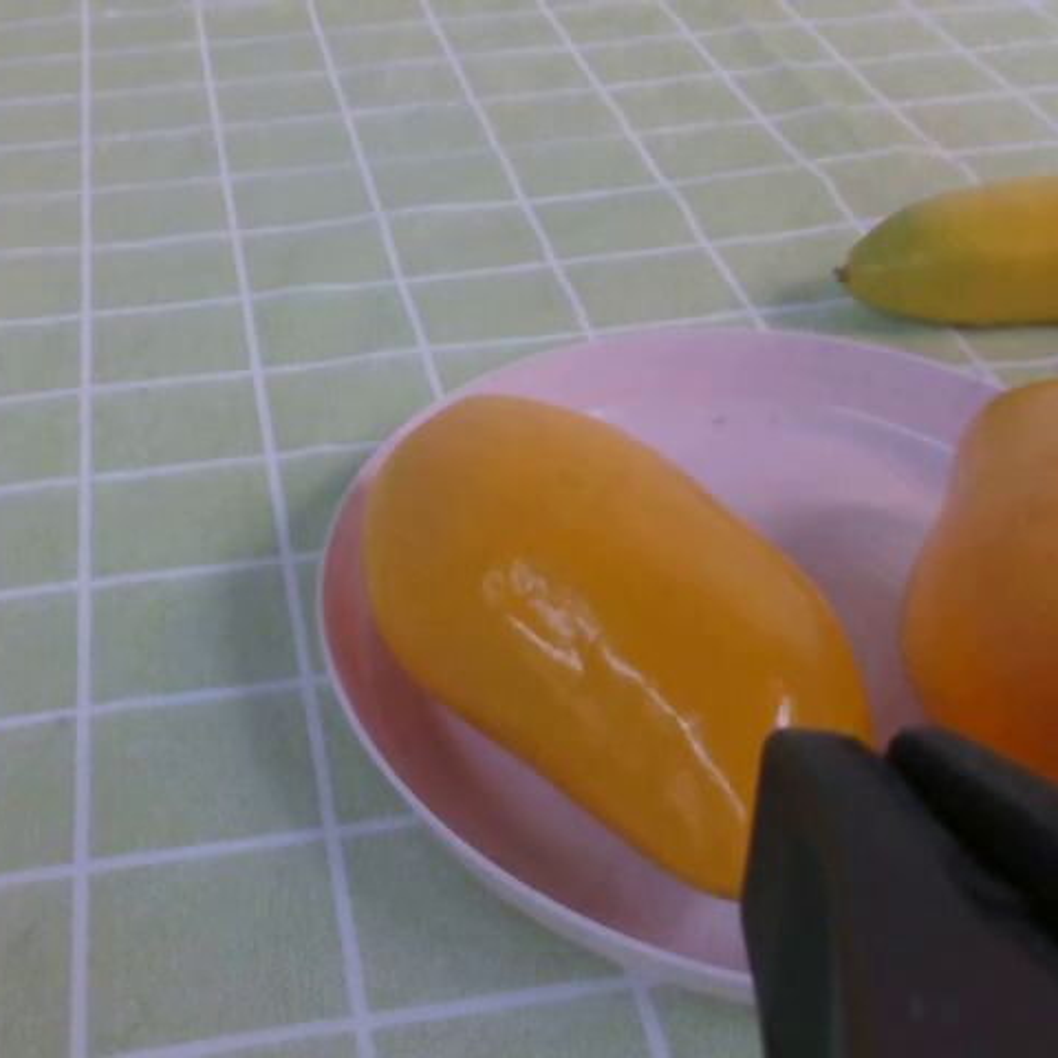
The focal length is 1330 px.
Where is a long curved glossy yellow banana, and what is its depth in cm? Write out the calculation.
Pixel: (973, 254)
Opposite edges: (949, 192), (949, 322)
Apparent span = 322 - 192 = 130 px
Physical span ≈ 3.5 cm
Distance = focal length × physical span / apparent span = 1330 × 3.5 / 130 = 35.8 cm
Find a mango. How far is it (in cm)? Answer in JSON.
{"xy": [563, 585], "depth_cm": 23.3}
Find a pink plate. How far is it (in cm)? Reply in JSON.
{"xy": [823, 435], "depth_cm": 33.7}
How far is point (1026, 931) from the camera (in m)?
0.08
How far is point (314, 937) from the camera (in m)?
0.24
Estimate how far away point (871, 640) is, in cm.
28.7
